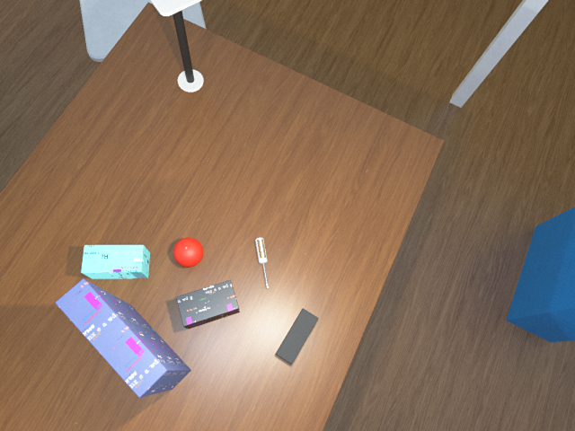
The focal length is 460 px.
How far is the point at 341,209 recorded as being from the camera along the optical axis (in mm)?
1132

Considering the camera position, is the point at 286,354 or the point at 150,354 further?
the point at 286,354

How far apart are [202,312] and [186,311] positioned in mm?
33

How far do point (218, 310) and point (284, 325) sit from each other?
0.16m

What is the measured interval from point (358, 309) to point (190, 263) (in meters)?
0.39

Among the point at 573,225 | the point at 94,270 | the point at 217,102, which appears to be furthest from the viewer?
the point at 573,225

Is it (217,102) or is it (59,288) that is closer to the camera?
(59,288)

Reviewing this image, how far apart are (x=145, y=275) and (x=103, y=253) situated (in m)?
0.10

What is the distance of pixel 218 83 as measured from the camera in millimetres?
1216

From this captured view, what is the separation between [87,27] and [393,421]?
6.194ft

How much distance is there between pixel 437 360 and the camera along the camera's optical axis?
1.88m

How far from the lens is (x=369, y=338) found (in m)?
1.88

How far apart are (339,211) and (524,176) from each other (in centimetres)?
145.5

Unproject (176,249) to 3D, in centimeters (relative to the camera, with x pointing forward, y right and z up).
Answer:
(101.1, -24.3, -7.4)

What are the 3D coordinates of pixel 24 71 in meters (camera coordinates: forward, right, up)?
(2.138, -1.219, 0.669)

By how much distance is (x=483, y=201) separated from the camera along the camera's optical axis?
2120 millimetres

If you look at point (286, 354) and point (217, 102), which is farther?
point (217, 102)

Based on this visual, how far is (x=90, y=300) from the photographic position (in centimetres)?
70.9

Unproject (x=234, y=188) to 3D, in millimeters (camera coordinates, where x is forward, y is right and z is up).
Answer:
(1126, -131, 67)

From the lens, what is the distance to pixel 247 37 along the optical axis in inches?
90.60

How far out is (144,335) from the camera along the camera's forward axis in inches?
30.98

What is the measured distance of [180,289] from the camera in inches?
40.87

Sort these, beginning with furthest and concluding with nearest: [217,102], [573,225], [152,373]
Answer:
[573,225], [217,102], [152,373]
